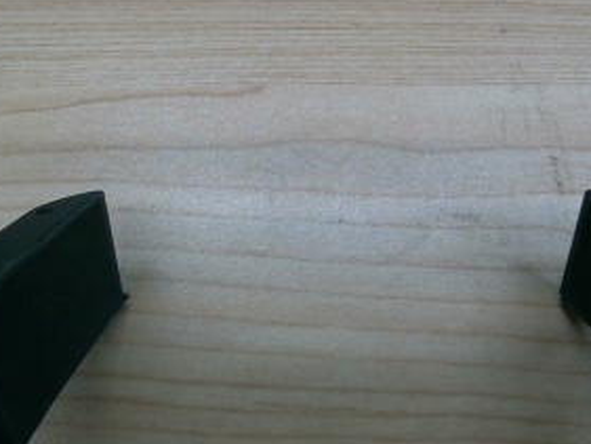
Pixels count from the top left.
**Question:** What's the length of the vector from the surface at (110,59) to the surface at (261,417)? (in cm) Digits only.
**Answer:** 9.9

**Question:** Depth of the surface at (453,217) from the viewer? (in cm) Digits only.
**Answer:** 10.5

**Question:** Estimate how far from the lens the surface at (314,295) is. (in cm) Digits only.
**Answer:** 9.9

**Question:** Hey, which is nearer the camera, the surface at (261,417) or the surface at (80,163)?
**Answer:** surface at (261,417)

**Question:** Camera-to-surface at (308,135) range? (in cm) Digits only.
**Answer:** 11.5

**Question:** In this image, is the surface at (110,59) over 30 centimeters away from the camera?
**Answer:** no

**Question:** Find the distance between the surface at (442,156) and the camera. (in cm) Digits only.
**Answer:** 11.2

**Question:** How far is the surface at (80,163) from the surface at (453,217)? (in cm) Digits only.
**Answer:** 9.0

